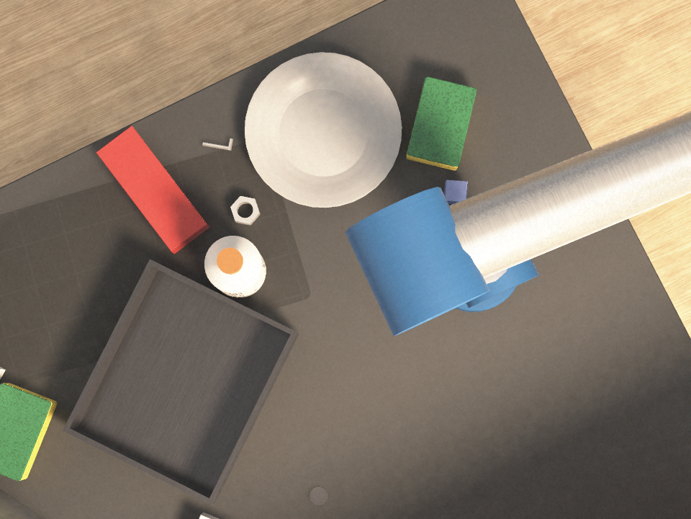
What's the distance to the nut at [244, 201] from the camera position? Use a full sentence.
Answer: Measured from the camera, the nut at [244, 201] is 1.71 metres away.
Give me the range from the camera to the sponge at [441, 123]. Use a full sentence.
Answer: As far as I can tell, the sponge at [441, 123] is 1.70 metres from the camera.
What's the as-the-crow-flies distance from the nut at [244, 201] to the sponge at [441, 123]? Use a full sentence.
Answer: Going straight from the nut at [244, 201] to the sponge at [441, 123] covers 0.26 metres.
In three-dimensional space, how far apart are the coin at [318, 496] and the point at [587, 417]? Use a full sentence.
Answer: The distance of the coin at [318, 496] from the point at [587, 417] is about 0.35 metres.
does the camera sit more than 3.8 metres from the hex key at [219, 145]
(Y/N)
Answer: N
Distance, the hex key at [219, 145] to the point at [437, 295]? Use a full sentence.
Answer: The estimated distance from the point at [437, 295] to the hex key at [219, 145] is 0.69 metres.
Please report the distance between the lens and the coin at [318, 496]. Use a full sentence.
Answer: The distance from the camera to the coin at [318, 496] is 1.69 metres.
